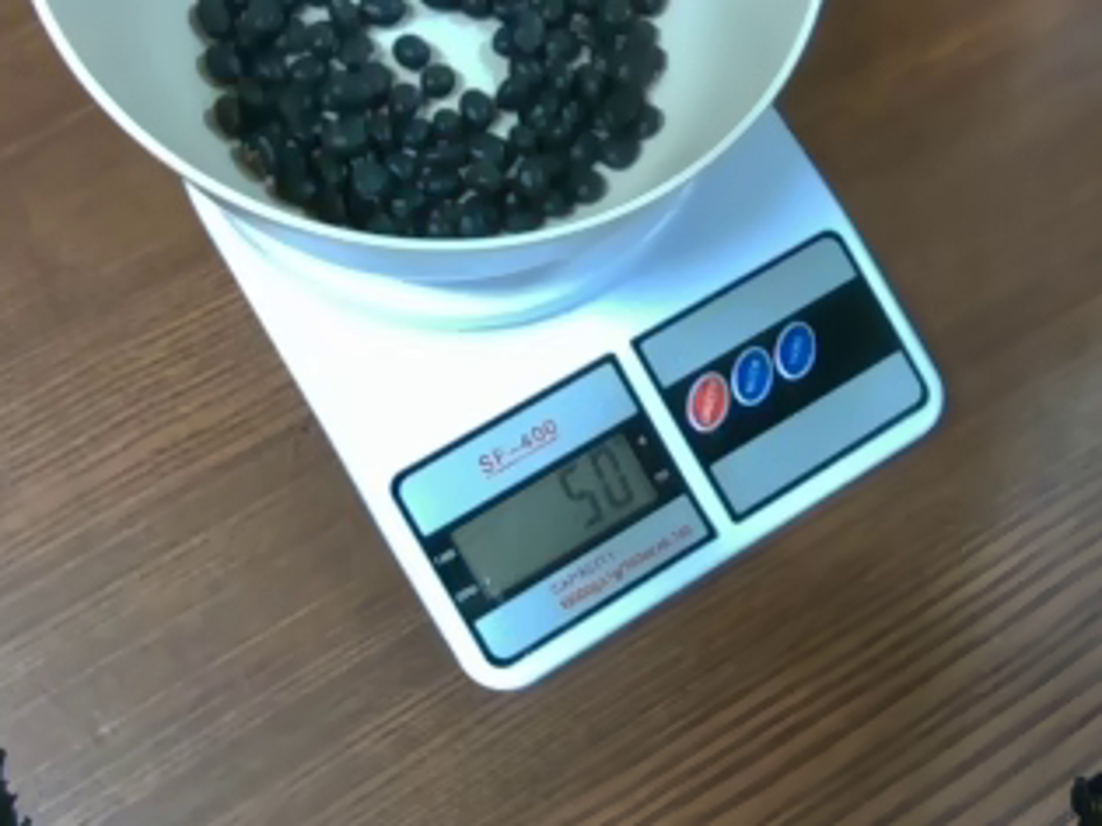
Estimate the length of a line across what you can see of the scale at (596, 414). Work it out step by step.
Real size ≈ 15.0 cm
Edges: (338, 450), (817, 175)
Size in pixels = √((817 - 338)² + (450 - 175)²) = 552 px
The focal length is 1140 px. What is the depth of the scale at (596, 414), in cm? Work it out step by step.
Depth = focal length × real size / size in pixels = 1140 × 15.0 / 552 = 31.0 cm
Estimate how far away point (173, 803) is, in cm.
28.3
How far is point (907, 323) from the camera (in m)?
0.315
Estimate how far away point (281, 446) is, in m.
0.305
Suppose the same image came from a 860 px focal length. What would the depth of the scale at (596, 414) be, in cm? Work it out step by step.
Depth = focal length × real size / size in pixels = 860 × 15.0 / 552 = 23.4 cm
